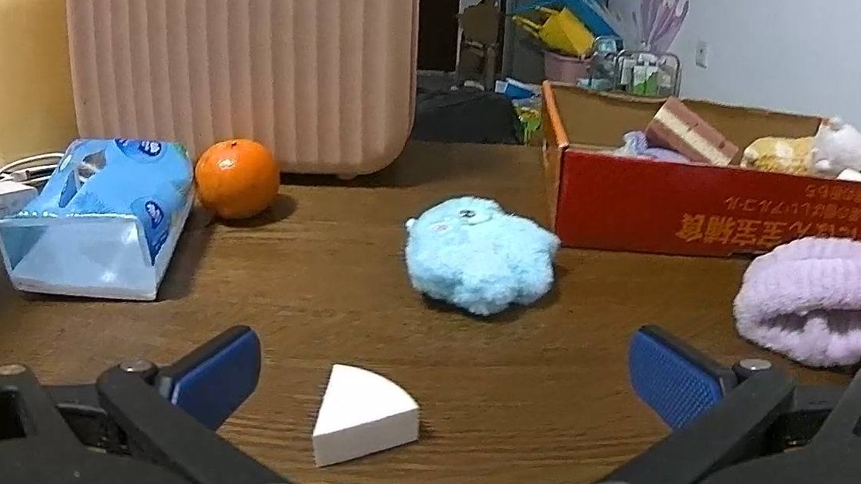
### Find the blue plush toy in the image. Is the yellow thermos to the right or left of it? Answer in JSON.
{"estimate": "left"}

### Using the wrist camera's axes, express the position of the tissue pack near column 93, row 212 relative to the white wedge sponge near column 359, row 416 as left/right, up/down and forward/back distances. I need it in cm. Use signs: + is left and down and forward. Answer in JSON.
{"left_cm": 16.0, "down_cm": -7.4, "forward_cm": 6.7}

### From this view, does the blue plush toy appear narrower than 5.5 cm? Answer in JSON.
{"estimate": false}

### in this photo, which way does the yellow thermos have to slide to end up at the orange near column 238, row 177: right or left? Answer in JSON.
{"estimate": "right"}

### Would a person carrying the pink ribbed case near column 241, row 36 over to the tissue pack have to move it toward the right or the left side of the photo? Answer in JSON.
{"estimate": "left"}

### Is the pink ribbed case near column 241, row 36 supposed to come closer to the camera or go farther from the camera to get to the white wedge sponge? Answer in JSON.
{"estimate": "closer"}

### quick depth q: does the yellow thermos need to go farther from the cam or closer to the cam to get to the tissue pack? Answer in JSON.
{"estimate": "closer"}

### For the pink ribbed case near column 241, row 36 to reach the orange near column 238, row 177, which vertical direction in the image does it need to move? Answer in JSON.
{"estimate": "down"}

